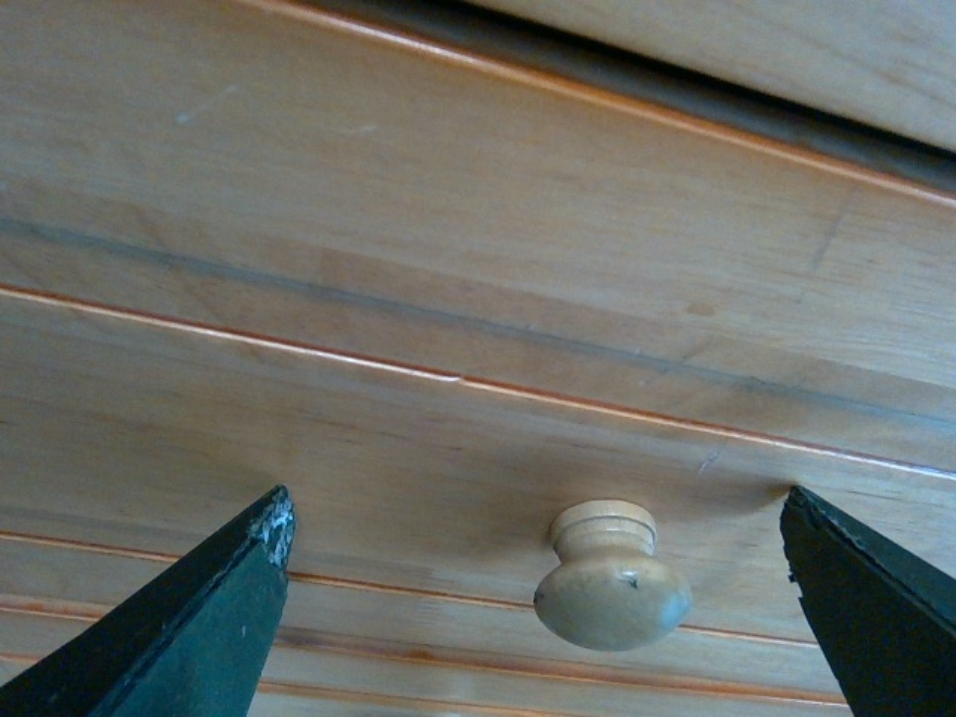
How much higher or lower than the tool line is the round knob, as seen by the wrist camera, in millimetres? Answer in a sentence.
=> In the end effector's frame, the round knob's up/down displacement from the approach line is 3 mm down.
I need to line up with the round knob. How far sideways, in millimetres? Answer in a sentence.
=> The left/right gap between the gripper fingers and the round knob measures 12 mm to the right.
For this image, determine the depth of the round knob. I need it in millimetres. Answer in a sentence.
=> In camera coordinates, the round knob has a depth of 90 mm.
